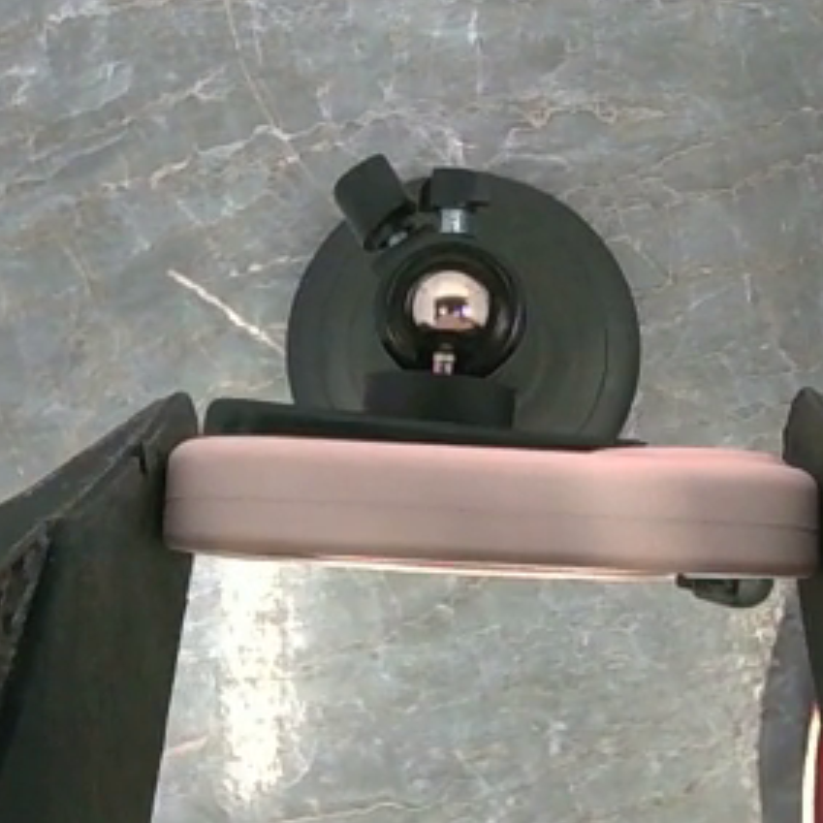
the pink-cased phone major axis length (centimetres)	7
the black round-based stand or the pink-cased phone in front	pink-cased phone
